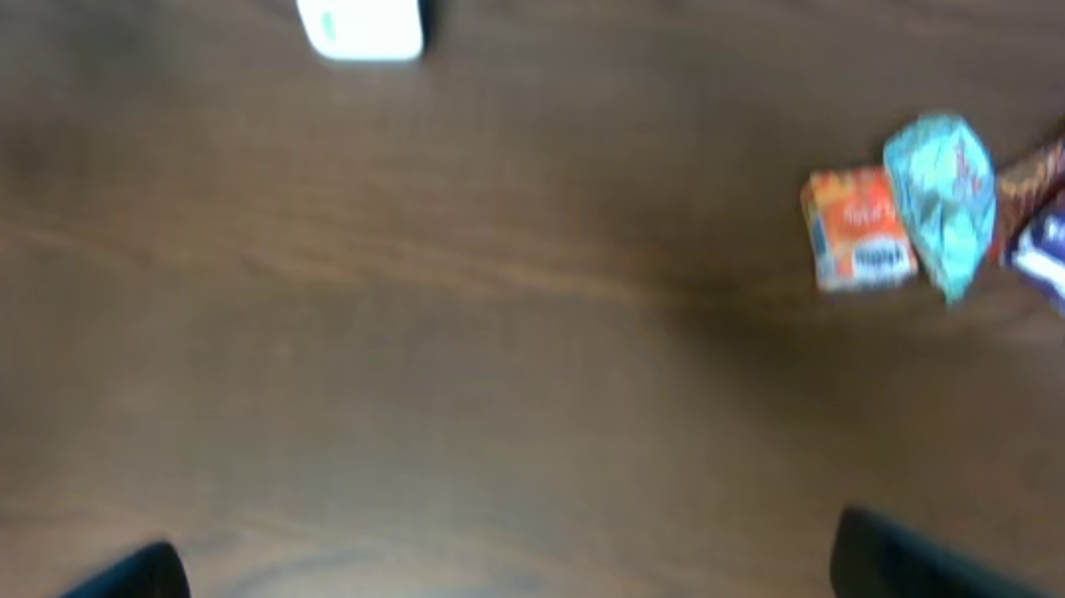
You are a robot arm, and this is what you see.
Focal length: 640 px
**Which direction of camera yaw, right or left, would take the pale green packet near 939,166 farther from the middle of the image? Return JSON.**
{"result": "left"}

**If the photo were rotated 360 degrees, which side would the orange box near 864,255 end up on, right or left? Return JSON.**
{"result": "right"}

